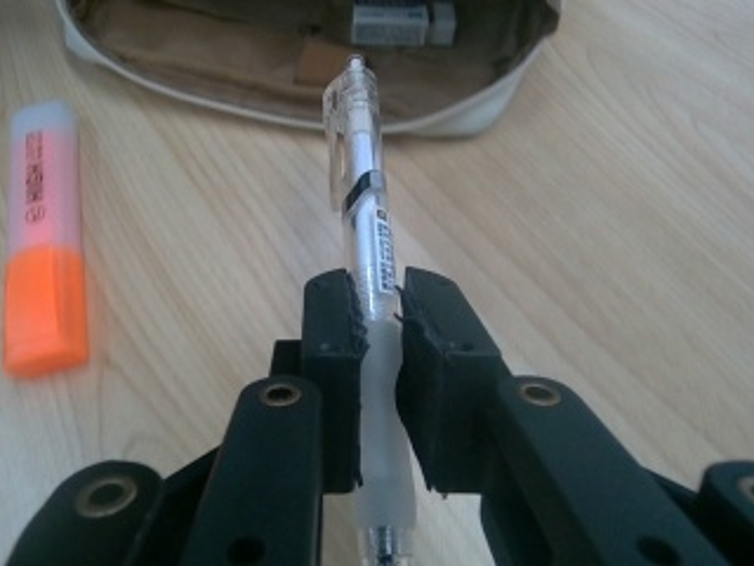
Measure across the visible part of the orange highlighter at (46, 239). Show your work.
Actual span ≈ 2.4 cm
Edge pixels: (8, 239), (78, 239)
Span in pixels = 78 - 8 = 70 px
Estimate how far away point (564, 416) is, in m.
0.06
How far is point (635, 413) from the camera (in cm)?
14.3
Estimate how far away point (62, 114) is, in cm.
20.8
